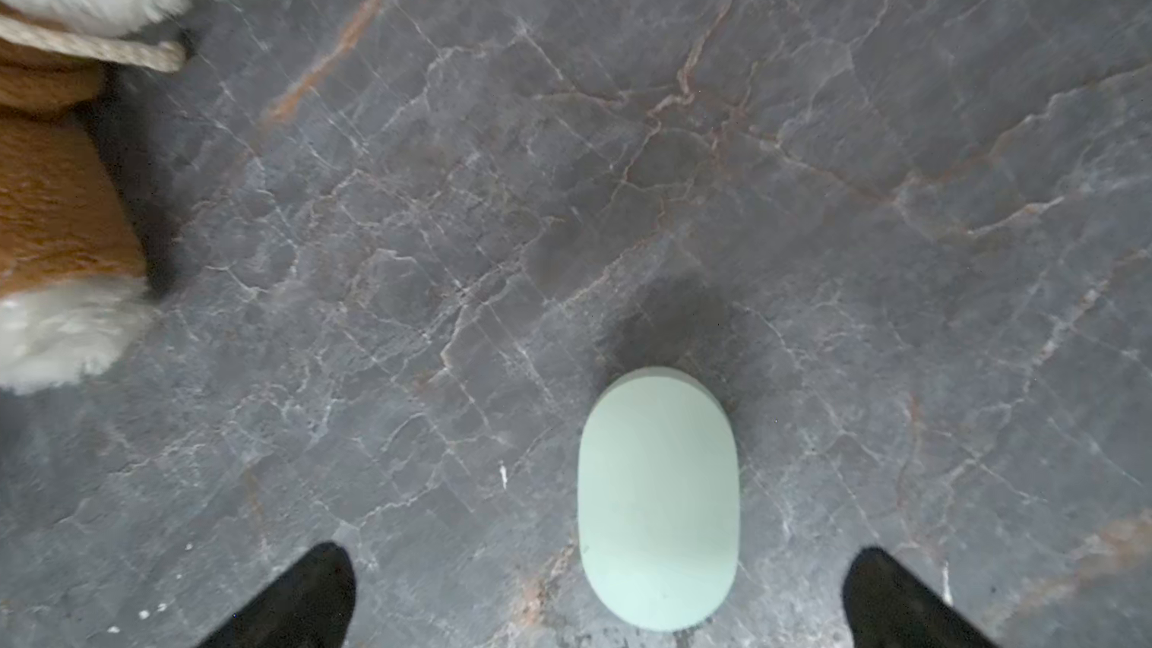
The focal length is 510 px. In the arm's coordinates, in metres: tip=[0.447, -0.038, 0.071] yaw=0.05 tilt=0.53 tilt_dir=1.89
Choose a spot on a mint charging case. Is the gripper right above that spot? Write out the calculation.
Mint charging case: pixel (656, 501)
Spot straight below the gripper: (618, 499)
Gap right in the picture ≈ 0.010 m
Gap up in the picture ≈ 0.000 m
Picture right, in the arm's axes = (cos(yaw), sin(yaw)) = (cos(0.05), sin(0.05)) = (0.999, 0.050)
Picture up, in the arm's axes = (-sin(yaw), cos(yaw)) = (-0.050, 0.999)
Move = gap right × picture right + gap up × picture up = 0.010 × (0.999, 0.050) + 0.000 × (-0.050, 0.999) = (0.010, 0.001) m
Target = tip + move = (0.447, -0.038) + (0.010, 0.001) = (0.457, -0.037) m
Distance to move = √(0.010² + 0.001²) = 0.010 m
Lined up (within 0.02 m)? 0.010 < 0.02, so yes
